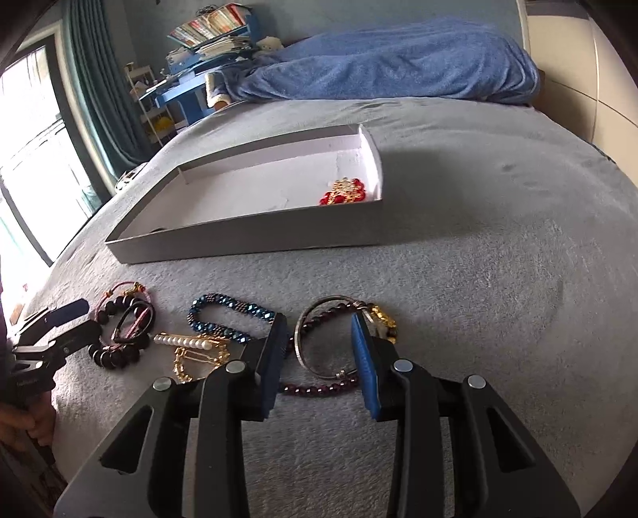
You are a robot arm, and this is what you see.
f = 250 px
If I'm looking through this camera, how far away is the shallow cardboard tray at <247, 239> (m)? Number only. 0.178
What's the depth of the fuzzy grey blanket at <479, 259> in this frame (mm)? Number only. 143
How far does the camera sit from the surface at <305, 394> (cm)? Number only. 10.8
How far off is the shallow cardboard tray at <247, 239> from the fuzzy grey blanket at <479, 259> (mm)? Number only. 168
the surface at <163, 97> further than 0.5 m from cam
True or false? True
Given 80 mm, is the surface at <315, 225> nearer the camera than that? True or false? False
